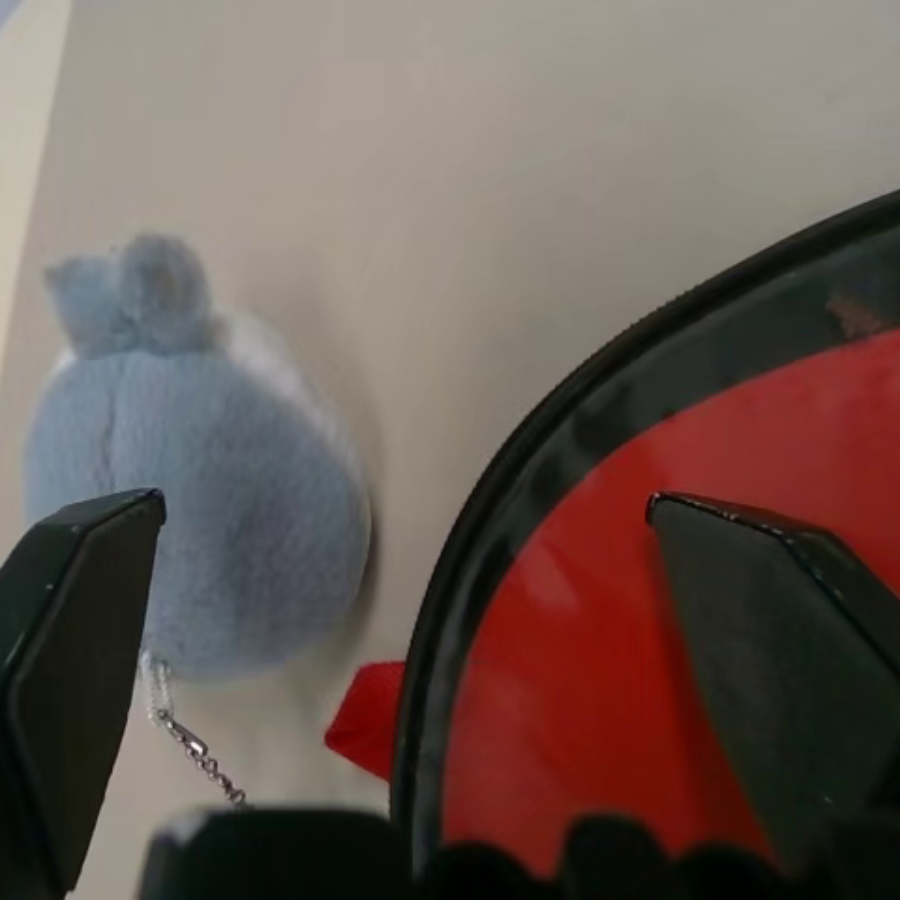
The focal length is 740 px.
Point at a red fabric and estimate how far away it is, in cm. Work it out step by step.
Position in the image: (359, 732)
Endpoints: (357, 764), (369, 665)
Apparent size = √((369 − 357)² + (764 − 665)²) = 100 px
Actual size ≈ 2.0 cm
Depth = focal length × actual size ÷ apparent size = 740 × 2.0 ÷ 100 = 14.8 cm
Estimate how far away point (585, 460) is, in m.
0.124
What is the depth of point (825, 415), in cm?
10.1
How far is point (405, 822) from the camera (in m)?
0.136
